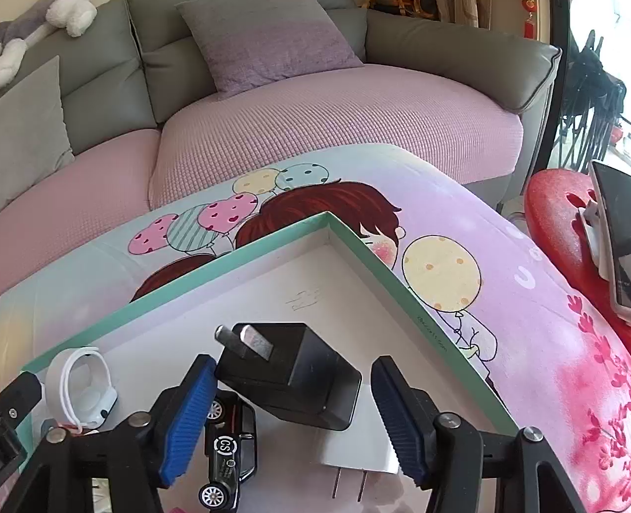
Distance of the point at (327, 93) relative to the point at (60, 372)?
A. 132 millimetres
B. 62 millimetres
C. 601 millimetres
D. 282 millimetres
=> C
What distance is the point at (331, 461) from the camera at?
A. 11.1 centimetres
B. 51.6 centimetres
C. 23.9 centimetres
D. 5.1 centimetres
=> A
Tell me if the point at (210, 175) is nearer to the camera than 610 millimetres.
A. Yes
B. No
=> A
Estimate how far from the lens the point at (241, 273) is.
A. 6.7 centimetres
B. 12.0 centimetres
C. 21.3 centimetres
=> C
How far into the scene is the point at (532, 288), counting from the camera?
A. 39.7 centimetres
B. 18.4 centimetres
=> B
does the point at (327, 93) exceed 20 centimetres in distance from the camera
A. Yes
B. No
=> A
